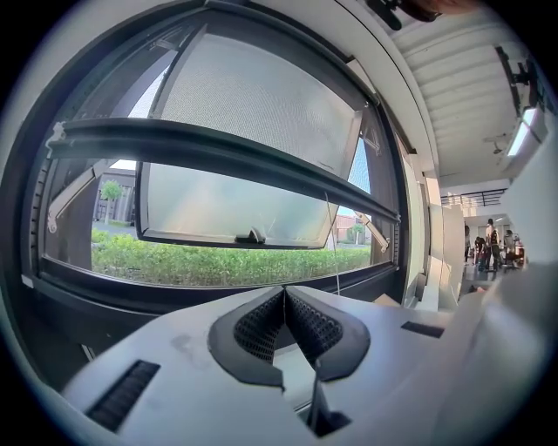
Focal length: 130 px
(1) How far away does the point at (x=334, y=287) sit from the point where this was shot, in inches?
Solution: ~7.7 inches
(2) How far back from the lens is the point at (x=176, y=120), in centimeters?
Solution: ~27.7 centimeters
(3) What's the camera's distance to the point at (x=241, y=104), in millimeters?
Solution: ~343 millimeters
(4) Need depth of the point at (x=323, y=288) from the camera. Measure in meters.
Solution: ~0.184 meters
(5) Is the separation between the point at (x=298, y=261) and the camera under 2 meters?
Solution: yes
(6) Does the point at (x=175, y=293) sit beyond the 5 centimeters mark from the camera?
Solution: yes
